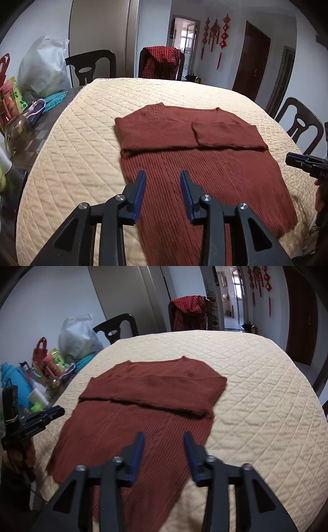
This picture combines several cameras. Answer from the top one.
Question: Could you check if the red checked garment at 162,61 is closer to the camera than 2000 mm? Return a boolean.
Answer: true

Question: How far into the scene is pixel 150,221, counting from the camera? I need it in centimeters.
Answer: 12.4

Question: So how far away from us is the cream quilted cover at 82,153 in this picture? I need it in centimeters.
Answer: 19.7

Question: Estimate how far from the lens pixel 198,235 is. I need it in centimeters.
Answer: 11.3

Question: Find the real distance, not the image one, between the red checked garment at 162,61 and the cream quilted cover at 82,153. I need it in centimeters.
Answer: 93.2

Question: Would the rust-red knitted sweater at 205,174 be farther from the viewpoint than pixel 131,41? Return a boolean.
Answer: false

